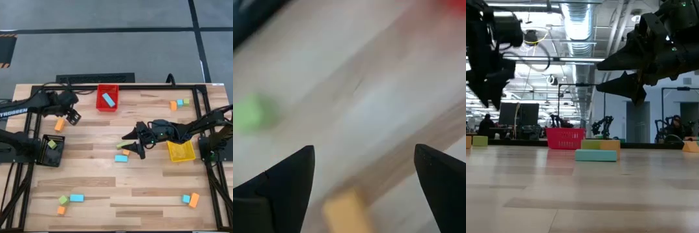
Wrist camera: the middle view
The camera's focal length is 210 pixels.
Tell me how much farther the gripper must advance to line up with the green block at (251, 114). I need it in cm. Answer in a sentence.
The approach-axis offset between the TCP and the green block at (251, 114) is 9.2 centimetres.
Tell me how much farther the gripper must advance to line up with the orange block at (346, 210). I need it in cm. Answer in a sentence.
The approach-axis offset between the TCP and the orange block at (346, 210) is 4.6 centimetres.
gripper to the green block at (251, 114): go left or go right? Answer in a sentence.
Measured against the claw, the green block at (251, 114) lies left.
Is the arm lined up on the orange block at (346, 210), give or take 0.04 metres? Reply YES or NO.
NO
